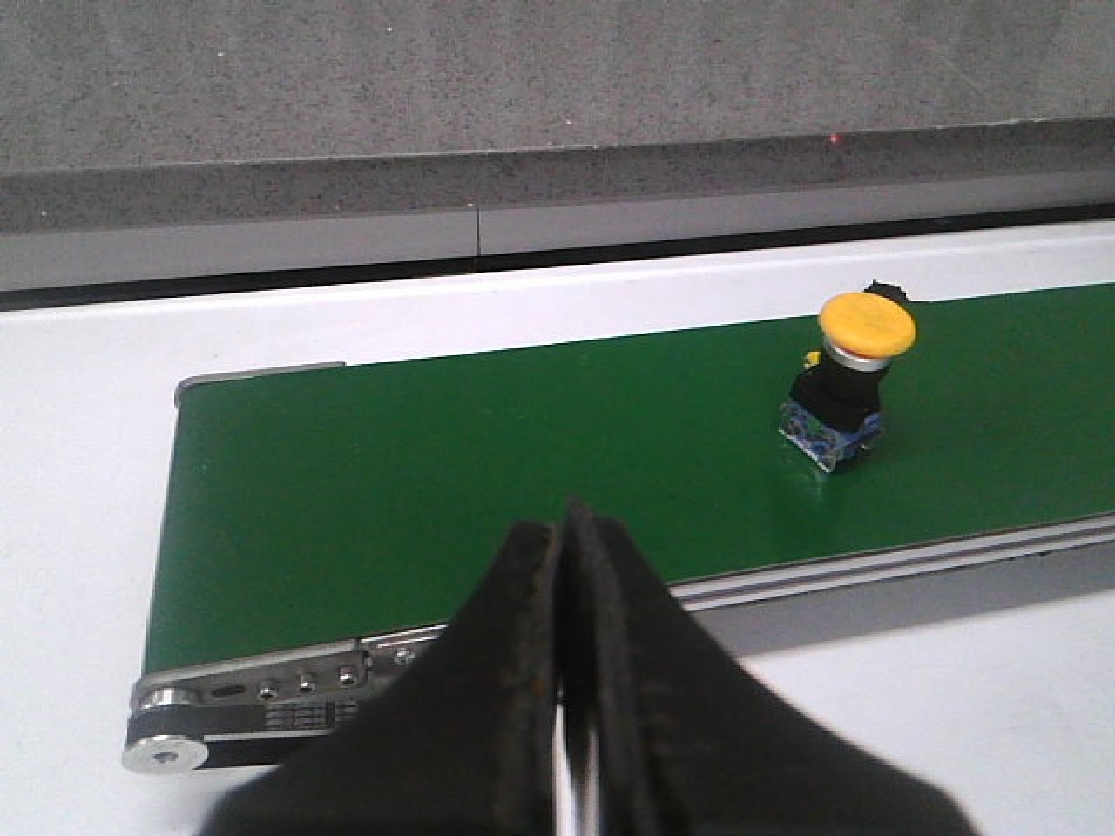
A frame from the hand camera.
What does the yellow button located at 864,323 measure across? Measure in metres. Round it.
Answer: 0.04 m
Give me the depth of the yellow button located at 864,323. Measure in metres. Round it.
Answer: 0.35 m
